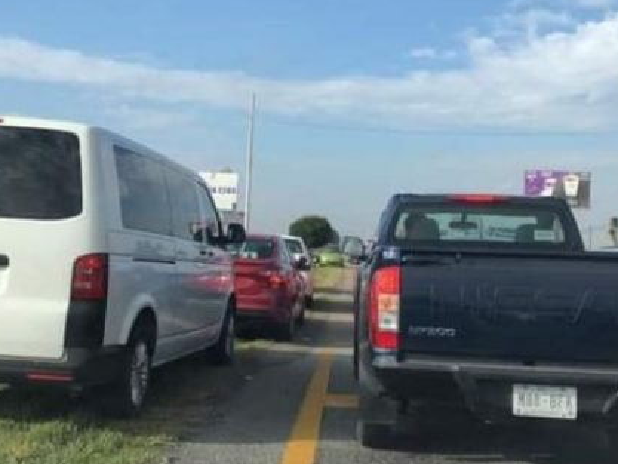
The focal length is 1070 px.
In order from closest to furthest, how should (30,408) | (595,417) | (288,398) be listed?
(595,417), (30,408), (288,398)

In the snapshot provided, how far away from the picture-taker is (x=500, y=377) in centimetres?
646

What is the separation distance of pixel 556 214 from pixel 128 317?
3866 mm

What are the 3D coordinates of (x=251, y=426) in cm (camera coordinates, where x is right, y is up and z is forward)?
(-45, -149, 823)

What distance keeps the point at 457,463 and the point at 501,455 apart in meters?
0.48

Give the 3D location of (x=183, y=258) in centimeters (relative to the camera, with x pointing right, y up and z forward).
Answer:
(-113, -24, 955)

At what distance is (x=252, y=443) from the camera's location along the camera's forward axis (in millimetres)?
7550

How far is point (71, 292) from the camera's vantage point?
7.13m

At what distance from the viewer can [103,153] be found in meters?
7.53

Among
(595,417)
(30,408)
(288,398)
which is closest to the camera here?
(595,417)

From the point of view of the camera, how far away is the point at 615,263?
256 inches

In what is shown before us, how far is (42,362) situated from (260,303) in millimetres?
7500

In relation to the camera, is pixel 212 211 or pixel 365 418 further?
pixel 212 211

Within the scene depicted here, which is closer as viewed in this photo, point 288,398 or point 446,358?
point 446,358

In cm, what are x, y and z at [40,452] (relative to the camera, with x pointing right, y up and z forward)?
(-169, -140, 665)

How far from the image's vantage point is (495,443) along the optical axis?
7977 mm

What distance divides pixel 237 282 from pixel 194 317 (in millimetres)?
4374

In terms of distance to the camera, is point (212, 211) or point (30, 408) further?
point (212, 211)

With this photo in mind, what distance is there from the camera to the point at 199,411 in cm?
880

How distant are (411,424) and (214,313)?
12.8ft

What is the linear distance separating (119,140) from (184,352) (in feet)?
8.67

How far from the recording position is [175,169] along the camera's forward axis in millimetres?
9928

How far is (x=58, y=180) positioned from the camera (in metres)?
7.32
